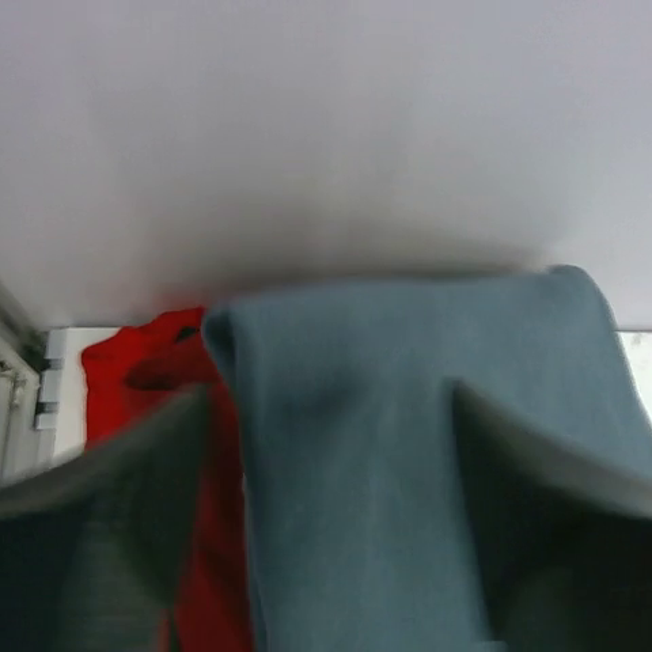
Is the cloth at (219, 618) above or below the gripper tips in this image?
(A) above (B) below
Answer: (B)
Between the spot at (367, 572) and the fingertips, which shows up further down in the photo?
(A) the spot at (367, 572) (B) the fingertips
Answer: (A)
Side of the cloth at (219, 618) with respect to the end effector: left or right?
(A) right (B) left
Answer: (B)
